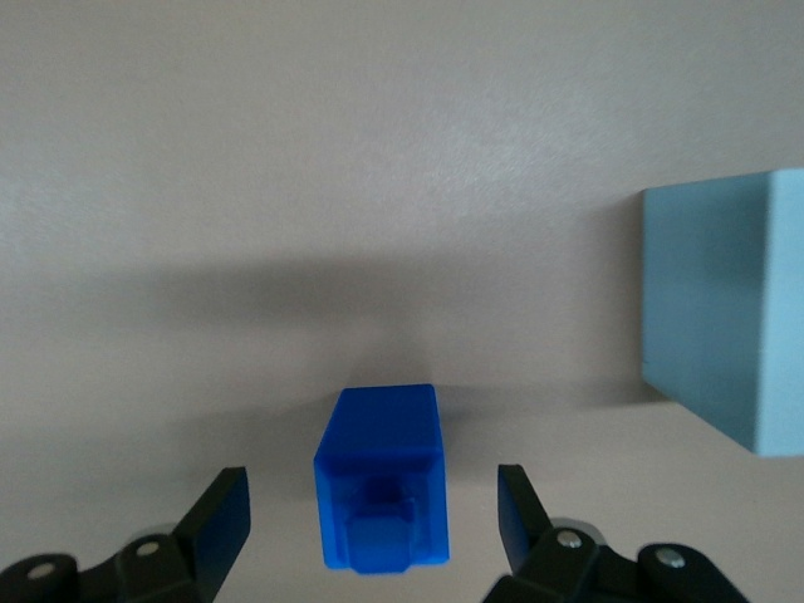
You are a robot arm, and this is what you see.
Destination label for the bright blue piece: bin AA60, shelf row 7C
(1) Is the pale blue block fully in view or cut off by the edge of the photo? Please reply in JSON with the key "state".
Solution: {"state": "cut off"}
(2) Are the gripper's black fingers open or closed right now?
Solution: The gripper is open.
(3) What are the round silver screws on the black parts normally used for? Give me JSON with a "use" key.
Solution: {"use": "fastening parts together"}
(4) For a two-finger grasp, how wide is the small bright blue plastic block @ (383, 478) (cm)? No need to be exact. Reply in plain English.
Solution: Side to side, the width of the small bright blue plastic block @ (383, 478) is about 4 centimeters.
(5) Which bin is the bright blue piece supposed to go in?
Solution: Bin AA60
